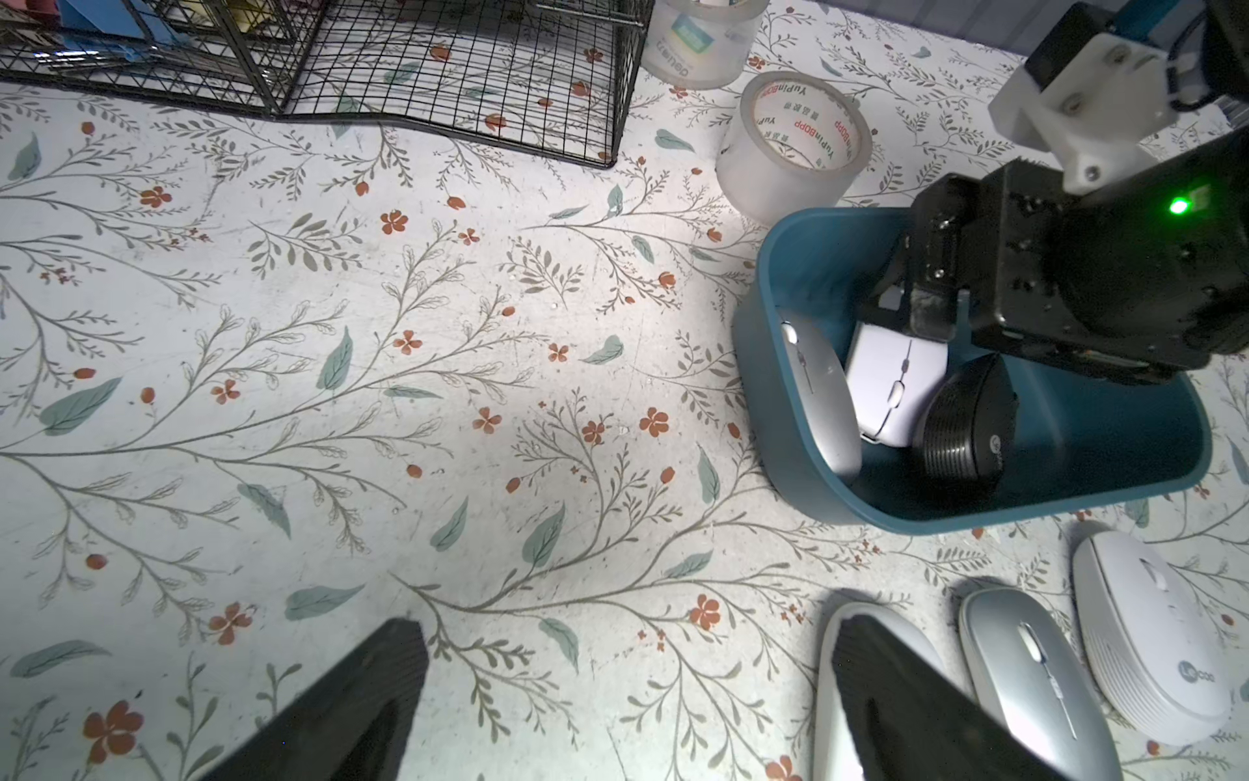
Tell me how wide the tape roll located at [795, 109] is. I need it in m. 0.088 metres
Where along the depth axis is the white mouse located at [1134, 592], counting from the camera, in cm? 24.0 centimetres
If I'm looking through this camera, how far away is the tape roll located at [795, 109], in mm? 327 millimetres
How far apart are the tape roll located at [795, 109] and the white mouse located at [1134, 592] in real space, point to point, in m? 0.348 metres
